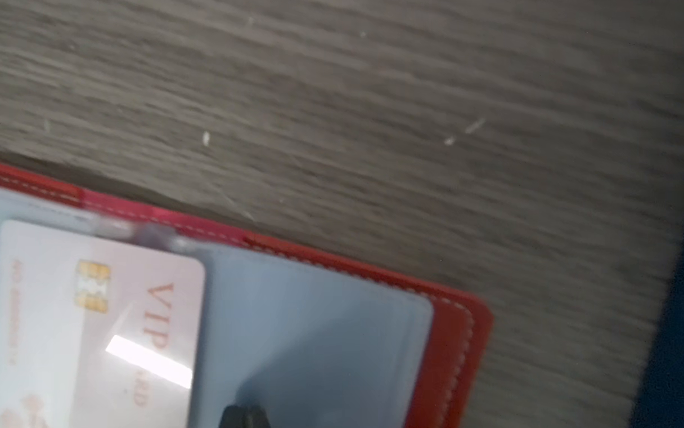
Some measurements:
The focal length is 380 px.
Prompt: Report the depth value at the white credit card at (104, 365). Answer in cm.
Response: about 8.7cm

Prompt: Distance of the spot at (675, 297) from camera < 6cm?
Response: no

Prompt: What's the range from the camera to the spot at (159, 340) (cm)?
Response: about 8.8cm

Prompt: Estimate depth: the spot at (558, 73). Answer in cm.
Response: about 8.9cm

Prompt: I want to know how far the spot at (322, 27) is from the camera. Answer in cm.
Response: about 8.4cm

Prompt: Distance between the white credit card at (104, 365) and the spot at (675, 297) please
Answer in cm.
Response: about 12.9cm

